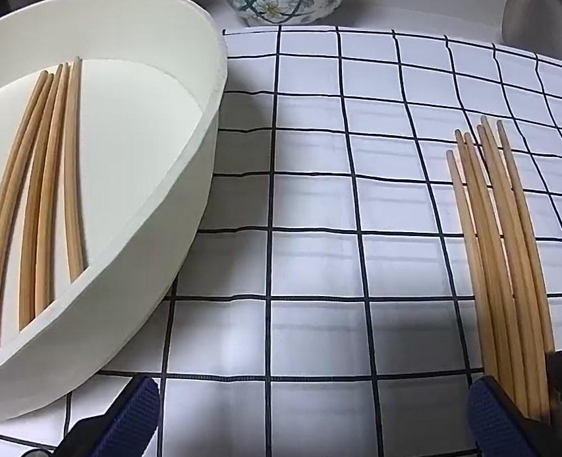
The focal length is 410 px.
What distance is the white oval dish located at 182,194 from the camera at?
135 millimeters, roughly.
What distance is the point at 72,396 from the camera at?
158 millimeters, roughly.
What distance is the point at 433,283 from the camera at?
197 millimeters, roughly.
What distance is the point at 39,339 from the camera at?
97 millimeters, roughly.
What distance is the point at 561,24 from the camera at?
298 millimeters, roughly.
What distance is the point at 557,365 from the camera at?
152 millimeters, roughly.
